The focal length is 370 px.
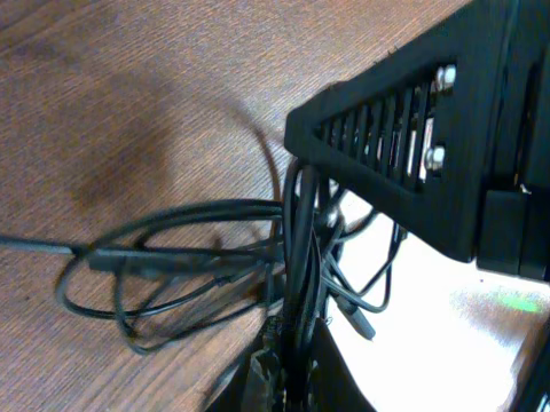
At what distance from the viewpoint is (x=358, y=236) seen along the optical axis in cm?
25.4

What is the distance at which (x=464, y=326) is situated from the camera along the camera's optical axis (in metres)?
0.323

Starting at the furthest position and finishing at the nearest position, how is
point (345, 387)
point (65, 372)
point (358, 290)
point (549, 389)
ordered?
point (549, 389) → point (358, 290) → point (65, 372) → point (345, 387)

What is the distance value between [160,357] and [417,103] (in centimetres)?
16.8

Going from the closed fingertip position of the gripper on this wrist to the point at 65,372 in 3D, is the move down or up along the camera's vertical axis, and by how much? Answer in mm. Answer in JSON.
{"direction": "down", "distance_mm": 40}

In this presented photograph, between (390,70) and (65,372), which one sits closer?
(390,70)

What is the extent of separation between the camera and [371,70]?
0.112 m

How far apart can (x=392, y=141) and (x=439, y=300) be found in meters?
0.241

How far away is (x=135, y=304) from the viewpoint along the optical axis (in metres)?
0.184

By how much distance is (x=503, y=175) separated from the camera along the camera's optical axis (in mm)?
83

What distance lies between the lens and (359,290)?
0.256 meters

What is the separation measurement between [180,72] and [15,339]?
0.457 feet

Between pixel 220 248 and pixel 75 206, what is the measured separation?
0.234ft

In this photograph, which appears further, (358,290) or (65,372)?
(358,290)

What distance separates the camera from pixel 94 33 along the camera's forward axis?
171 mm

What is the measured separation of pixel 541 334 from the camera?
0.401 m

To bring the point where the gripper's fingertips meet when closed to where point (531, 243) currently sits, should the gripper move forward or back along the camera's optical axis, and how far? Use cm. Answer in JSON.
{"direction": "back", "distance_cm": 1.9}

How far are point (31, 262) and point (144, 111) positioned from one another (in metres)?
0.082

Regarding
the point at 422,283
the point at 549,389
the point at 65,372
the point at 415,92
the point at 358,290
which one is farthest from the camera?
the point at 549,389

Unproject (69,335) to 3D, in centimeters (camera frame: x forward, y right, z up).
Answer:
(17.0, -9.0, -5.7)

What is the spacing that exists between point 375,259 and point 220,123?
144mm

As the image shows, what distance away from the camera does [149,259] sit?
7.29 inches

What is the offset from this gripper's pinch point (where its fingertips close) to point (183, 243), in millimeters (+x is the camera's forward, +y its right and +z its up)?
(99, -52, 15)

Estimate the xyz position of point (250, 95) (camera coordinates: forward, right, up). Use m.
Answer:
(0.210, -0.013, 0.062)

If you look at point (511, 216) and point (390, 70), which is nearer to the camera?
point (511, 216)

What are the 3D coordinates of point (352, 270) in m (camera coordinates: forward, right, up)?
(0.252, 0.053, -0.044)

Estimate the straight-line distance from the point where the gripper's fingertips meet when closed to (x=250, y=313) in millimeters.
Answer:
124
